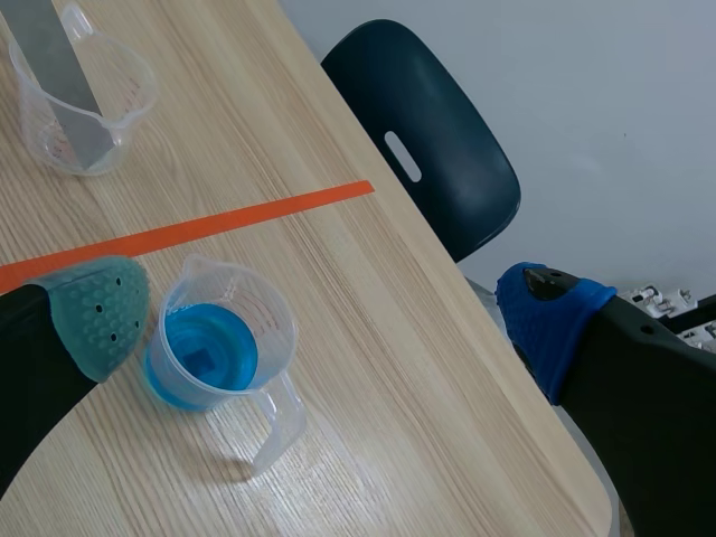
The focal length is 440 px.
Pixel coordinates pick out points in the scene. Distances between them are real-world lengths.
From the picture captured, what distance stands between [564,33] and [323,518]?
1.155m

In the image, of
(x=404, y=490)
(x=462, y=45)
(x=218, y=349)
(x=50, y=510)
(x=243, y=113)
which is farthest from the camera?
(x=462, y=45)

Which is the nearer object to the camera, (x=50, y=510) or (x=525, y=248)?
(x=50, y=510)

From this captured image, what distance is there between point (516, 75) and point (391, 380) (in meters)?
0.989

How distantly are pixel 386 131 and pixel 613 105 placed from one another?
29.33 inches

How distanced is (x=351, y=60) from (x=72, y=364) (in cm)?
77.9

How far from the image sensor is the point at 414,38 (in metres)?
0.757

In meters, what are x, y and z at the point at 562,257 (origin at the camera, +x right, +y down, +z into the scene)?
(0.736, -0.031, 1.628)

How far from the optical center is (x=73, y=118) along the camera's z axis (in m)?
0.298

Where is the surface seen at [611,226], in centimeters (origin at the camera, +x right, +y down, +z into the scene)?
(83.9, -13.5, 148.0)

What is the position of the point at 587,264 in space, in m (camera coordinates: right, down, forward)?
(0.838, -0.006, 1.637)

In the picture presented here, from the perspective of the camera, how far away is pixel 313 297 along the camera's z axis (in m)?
0.450

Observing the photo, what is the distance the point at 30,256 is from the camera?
314mm

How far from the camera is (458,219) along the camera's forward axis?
0.725 metres

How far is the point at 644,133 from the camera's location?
3.970 ft

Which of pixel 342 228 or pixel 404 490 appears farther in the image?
pixel 342 228

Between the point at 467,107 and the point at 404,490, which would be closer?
the point at 404,490

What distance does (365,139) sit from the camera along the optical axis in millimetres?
643

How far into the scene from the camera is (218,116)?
0.491 metres

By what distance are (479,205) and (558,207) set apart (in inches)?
34.24

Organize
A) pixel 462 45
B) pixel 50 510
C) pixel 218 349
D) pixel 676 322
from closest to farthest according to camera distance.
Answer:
pixel 50 510
pixel 218 349
pixel 462 45
pixel 676 322

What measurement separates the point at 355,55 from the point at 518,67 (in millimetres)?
563

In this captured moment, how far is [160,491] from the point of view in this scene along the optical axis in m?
0.294
